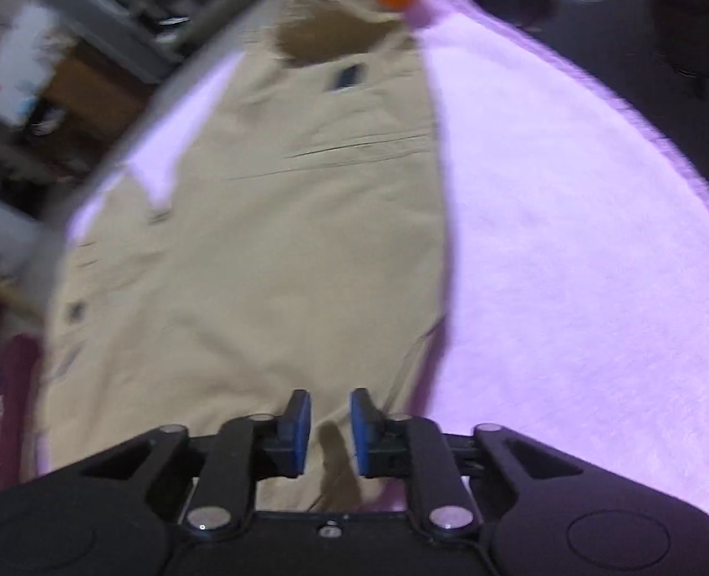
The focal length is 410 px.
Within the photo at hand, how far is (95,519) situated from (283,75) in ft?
1.26

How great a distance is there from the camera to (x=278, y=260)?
9.70 inches

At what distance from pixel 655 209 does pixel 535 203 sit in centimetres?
5.6

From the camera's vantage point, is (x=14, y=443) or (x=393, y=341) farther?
(x=14, y=443)

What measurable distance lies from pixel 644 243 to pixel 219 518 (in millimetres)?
170

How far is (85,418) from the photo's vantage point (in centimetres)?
31.8

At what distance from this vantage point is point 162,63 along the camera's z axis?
6.238 feet

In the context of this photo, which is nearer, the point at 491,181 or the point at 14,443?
the point at 491,181

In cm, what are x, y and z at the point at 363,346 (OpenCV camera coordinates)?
(0.4, 2.7, 18.9)

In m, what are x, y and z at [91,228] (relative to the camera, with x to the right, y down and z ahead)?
(-0.386, -0.091, 0.514)

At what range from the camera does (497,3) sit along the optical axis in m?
0.24

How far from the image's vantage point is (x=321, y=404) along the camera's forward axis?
179 mm

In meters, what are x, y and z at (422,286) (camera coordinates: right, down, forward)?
(0.031, -0.001, 0.185)

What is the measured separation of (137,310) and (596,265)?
33.3 cm

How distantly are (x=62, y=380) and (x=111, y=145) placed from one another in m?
2.23

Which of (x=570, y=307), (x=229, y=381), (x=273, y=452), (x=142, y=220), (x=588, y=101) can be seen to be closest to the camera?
(x=273, y=452)

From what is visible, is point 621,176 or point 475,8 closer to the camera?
point 621,176

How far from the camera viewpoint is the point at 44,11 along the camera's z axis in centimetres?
143.9

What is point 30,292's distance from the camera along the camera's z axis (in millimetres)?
2241

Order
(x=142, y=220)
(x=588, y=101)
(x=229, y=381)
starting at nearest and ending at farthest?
(x=588, y=101) → (x=229, y=381) → (x=142, y=220)

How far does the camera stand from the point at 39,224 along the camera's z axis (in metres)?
2.86

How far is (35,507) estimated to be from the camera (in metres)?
0.05

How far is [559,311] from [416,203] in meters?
0.09
